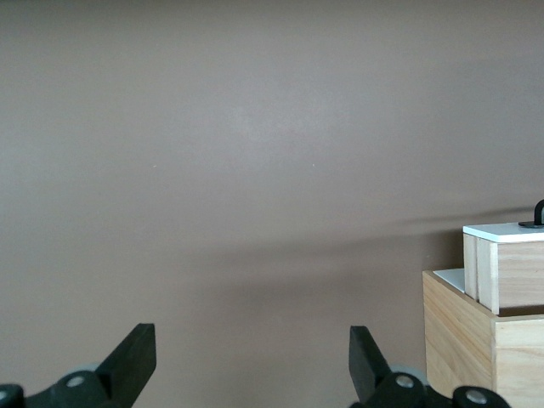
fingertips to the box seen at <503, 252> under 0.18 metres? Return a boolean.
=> false
